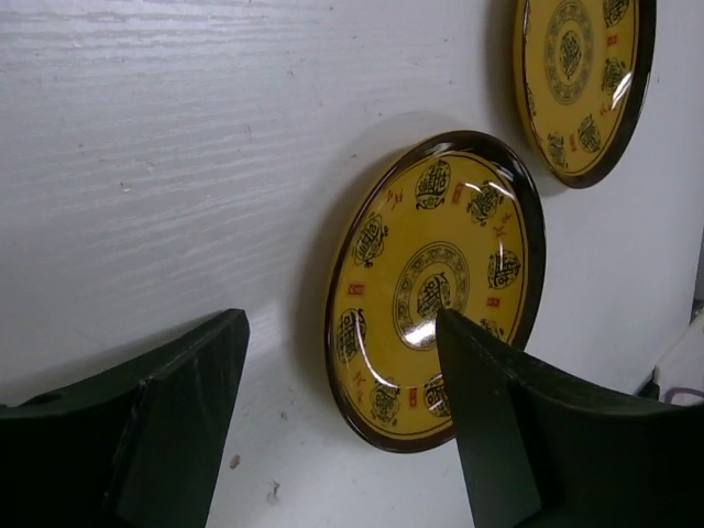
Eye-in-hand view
Of the plate located at (435, 290) and the spot at (23, 399), which is a longer way from the camera?
Answer:
the plate located at (435, 290)
Of the spot at (44, 228) and the spot at (206, 229), which is a longer way from the camera?
Answer:
the spot at (206, 229)
Of the spot at (226, 89) and the spot at (441, 80), which is a longer way from the camera?
Answer:
the spot at (441, 80)
